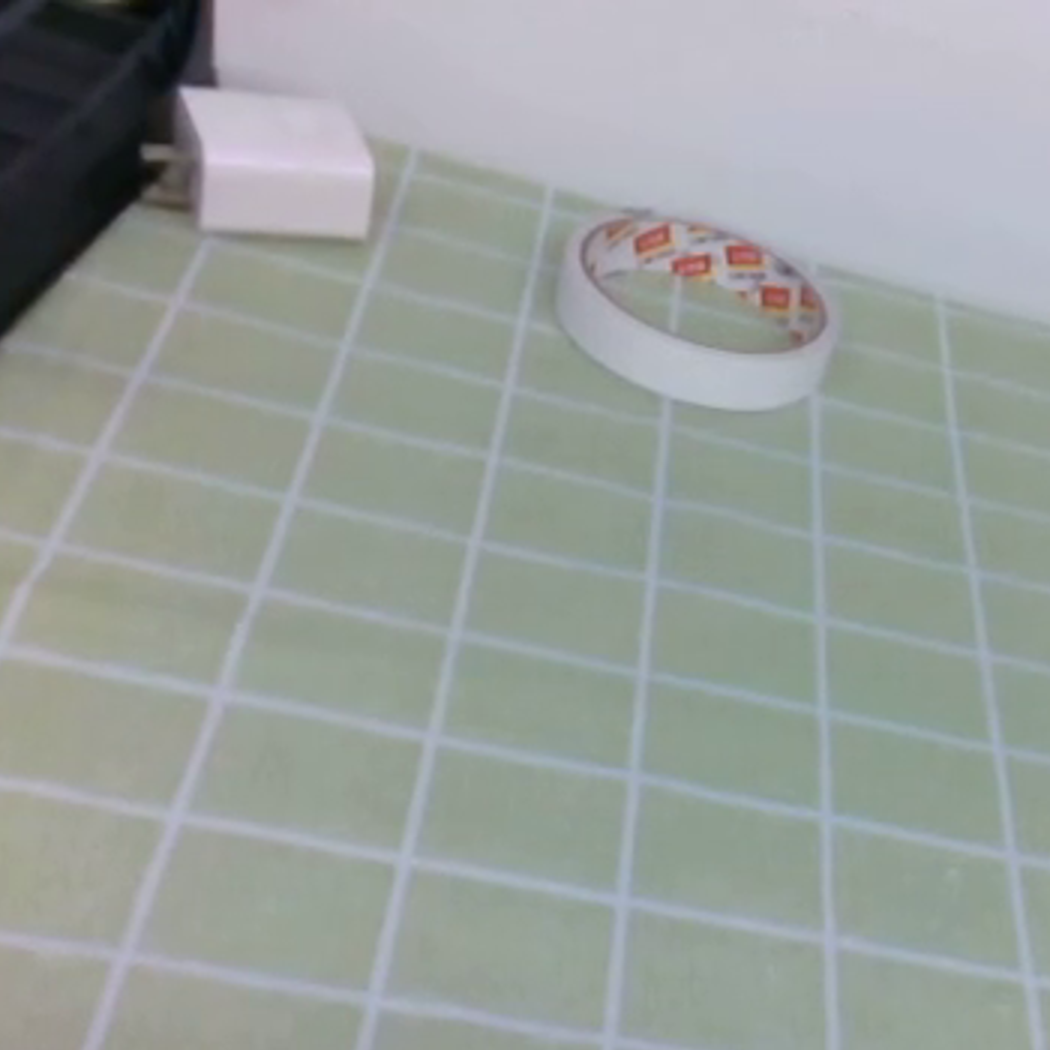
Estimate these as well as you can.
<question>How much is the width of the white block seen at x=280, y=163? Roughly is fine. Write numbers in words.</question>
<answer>two inches</answer>
